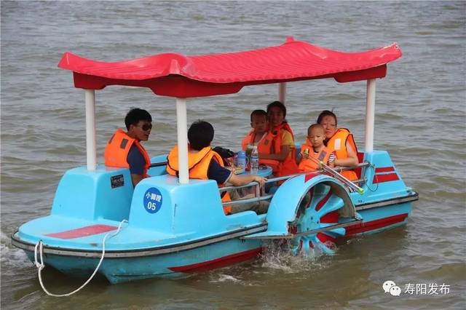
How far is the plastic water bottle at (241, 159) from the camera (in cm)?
1176.5
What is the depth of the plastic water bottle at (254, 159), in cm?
1178.9
